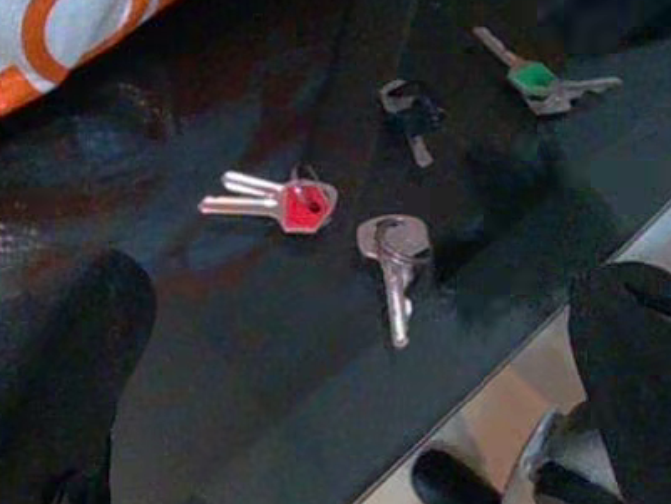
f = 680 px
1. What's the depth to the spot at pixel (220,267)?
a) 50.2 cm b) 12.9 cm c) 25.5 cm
c)
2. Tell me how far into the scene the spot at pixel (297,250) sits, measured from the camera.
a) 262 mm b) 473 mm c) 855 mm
a)
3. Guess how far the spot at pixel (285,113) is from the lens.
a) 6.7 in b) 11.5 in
b)
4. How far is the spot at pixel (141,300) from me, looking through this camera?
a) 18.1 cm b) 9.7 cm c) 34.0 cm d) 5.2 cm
b)
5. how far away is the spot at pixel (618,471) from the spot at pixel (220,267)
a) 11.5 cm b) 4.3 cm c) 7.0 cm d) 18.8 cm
d)
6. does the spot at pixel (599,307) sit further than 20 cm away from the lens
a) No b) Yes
a)
